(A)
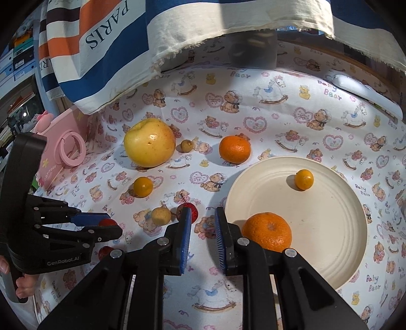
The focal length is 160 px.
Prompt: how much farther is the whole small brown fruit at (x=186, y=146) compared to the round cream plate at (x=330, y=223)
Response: 5.3 in.

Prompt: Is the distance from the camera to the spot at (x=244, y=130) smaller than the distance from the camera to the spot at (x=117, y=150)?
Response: Yes.

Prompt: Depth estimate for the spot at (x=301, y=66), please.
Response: 7.6 in.

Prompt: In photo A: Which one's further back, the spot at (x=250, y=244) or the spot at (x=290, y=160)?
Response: The spot at (x=290, y=160).

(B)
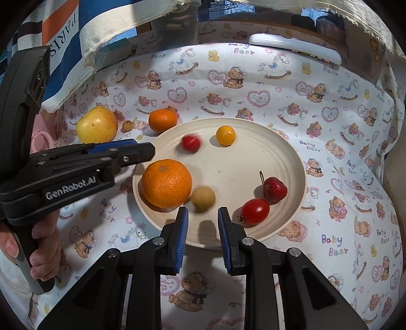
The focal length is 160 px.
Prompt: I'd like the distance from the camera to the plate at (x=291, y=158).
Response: 6.8 in.

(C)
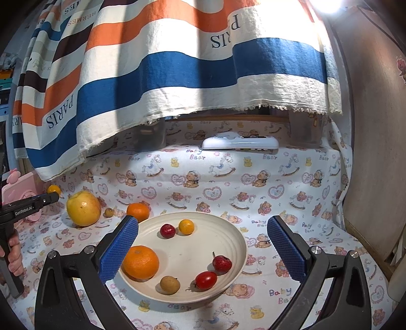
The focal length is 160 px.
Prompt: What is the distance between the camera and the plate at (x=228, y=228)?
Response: 10.0 in.

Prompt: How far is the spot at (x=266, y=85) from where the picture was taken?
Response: 7.4 in.

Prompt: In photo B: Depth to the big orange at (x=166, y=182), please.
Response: 5.2 in.

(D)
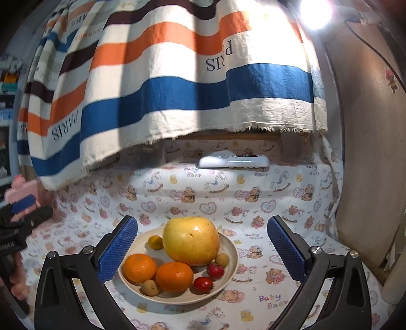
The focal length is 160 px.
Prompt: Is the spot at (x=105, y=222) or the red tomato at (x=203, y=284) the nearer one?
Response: The red tomato at (x=203, y=284).

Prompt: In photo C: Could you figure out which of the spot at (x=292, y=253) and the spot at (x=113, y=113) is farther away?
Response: The spot at (x=113, y=113).

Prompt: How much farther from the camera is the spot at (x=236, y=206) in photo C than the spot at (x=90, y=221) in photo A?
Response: 6.2 in.

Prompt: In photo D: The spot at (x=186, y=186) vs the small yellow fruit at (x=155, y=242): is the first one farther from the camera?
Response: Yes.

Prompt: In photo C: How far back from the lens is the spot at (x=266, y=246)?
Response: 8.7 in.

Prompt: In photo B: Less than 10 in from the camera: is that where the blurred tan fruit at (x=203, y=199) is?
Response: Yes.

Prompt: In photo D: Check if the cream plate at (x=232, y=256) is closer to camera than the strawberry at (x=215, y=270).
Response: No.

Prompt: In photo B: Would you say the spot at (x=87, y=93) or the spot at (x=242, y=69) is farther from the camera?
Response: The spot at (x=87, y=93).

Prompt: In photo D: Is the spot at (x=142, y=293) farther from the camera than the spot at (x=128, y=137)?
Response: No.

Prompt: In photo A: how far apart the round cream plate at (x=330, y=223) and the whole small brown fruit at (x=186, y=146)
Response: 10.2 in.

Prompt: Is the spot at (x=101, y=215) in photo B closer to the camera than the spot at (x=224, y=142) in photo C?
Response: Yes.

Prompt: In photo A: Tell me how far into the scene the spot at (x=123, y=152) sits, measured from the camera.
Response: 12.5 in.

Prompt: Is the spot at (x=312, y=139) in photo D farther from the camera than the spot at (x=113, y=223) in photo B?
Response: Yes.

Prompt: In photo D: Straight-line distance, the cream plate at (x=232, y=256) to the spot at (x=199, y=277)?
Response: 3.0 in.

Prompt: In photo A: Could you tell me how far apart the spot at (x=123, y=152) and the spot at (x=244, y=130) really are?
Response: 10.2 in.

